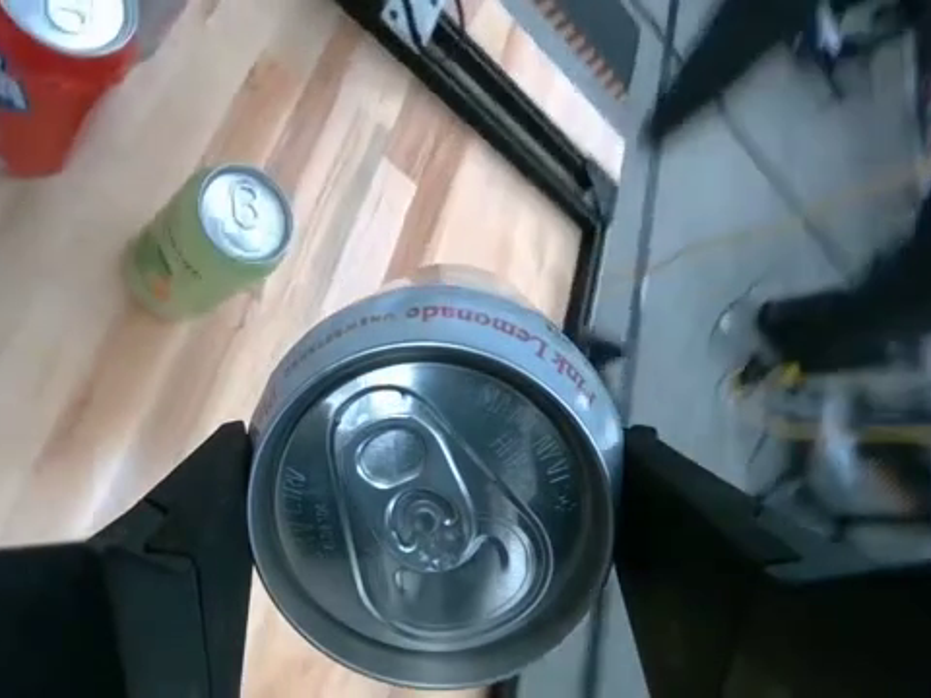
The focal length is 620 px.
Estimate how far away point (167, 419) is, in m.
0.41
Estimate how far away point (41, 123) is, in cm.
28.0
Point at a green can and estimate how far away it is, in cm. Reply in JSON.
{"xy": [210, 245], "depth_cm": 32.2}
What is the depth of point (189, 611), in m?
0.06
